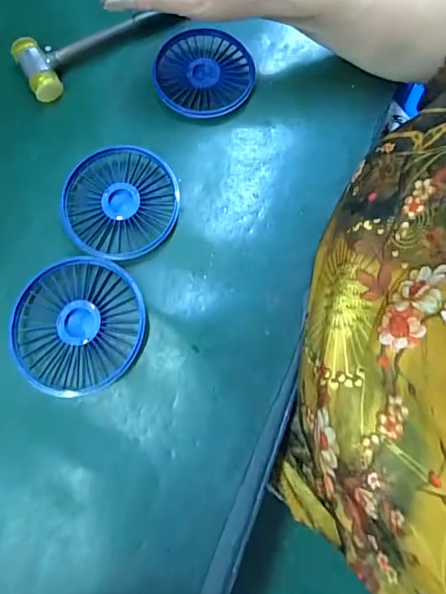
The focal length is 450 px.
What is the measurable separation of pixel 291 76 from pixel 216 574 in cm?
36.0

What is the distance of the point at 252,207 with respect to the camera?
1.145 feet

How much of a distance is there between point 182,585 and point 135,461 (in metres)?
0.068

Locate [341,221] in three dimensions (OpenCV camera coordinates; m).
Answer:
(0.077, -0.056, 0.295)

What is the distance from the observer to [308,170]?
1.170 feet

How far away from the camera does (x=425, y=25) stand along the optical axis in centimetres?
30.7

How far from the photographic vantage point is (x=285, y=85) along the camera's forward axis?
0.368m

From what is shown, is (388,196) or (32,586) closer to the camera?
(388,196)

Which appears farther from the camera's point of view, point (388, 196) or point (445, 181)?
point (388, 196)

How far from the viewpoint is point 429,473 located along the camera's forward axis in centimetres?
22.8

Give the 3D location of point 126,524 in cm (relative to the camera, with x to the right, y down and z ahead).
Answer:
(-6.0, 12.4, 32.1)

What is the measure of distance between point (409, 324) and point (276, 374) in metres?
0.117

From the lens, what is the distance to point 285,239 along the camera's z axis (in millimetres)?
346

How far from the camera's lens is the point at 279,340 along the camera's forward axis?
13.26 inches

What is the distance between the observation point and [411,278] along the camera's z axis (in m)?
0.242

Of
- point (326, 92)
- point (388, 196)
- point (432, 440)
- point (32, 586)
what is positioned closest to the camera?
point (432, 440)

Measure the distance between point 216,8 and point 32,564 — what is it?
36.6 centimetres

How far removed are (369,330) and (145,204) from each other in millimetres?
180

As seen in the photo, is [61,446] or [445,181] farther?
[61,446]

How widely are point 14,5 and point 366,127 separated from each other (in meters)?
0.349

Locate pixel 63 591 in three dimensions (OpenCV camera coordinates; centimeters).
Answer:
(-9.4, 15.5, 31.7)

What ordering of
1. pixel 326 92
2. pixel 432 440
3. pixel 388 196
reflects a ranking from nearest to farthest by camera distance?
pixel 432 440 → pixel 388 196 → pixel 326 92

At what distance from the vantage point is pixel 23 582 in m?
0.317
